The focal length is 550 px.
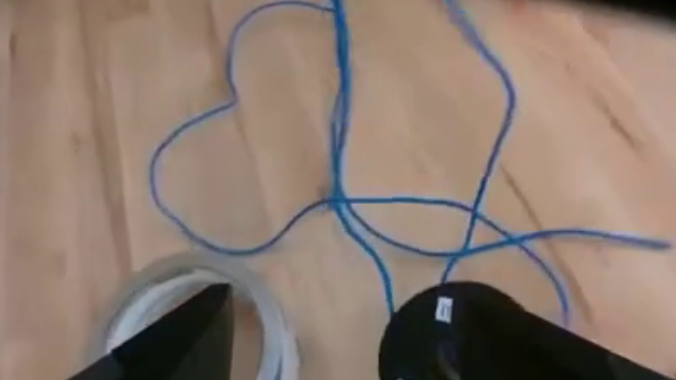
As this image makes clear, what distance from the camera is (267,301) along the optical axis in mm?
250

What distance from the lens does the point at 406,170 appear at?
0.325 metres

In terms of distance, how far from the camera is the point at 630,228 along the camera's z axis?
11.31 inches

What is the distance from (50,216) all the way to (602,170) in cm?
33.7

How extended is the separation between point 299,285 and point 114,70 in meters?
0.235

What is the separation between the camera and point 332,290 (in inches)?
11.60

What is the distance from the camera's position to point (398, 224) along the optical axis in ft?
1.012

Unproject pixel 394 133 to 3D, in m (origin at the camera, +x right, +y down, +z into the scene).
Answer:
(0.034, -0.034, 0.339)

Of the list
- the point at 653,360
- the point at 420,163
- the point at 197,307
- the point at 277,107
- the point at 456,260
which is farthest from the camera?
the point at 277,107

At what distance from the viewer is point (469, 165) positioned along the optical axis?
1.048 ft

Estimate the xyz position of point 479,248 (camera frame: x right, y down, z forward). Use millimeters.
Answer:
(74, 31, 294)

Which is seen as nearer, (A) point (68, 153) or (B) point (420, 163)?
(B) point (420, 163)

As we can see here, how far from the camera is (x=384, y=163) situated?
32.9 centimetres

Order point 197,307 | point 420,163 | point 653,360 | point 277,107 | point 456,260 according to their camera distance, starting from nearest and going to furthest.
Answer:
1. point 197,307
2. point 653,360
3. point 456,260
4. point 420,163
5. point 277,107

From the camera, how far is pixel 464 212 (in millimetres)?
306

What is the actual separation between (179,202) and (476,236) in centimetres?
17.9

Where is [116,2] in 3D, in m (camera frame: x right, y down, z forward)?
(-0.186, -0.157, 0.449)

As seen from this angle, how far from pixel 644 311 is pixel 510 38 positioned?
184mm

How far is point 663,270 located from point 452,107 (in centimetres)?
14.2

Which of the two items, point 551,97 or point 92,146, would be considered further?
point 92,146

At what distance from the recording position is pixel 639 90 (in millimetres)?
326

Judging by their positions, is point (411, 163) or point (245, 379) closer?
point (245, 379)

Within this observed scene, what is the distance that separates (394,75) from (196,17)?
0.556 feet
